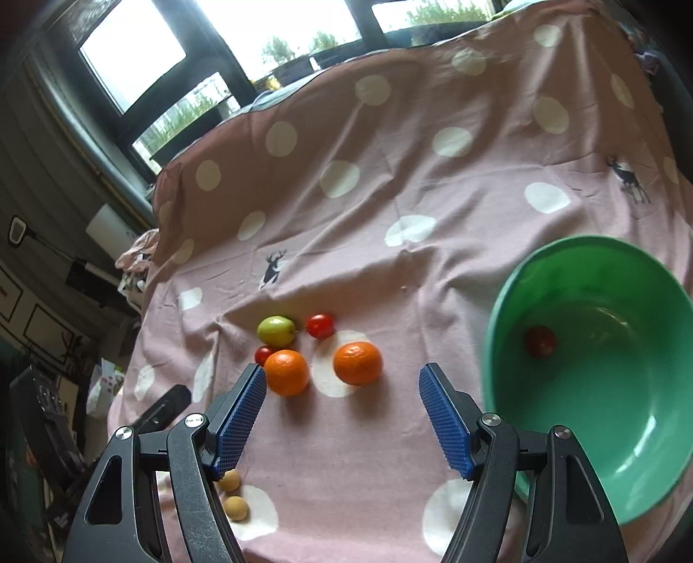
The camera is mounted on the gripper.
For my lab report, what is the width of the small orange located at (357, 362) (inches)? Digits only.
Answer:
1.6
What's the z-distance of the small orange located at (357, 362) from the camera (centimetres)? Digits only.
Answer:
21.1
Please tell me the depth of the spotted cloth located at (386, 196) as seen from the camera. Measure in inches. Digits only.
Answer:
14.2
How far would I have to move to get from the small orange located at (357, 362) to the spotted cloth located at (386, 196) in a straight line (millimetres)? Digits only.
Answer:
252
